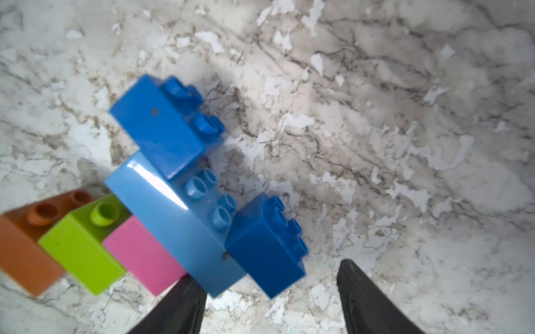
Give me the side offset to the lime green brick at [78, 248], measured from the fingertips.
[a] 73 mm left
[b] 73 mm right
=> a
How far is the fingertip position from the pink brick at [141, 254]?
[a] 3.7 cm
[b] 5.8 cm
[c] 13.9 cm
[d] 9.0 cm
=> b
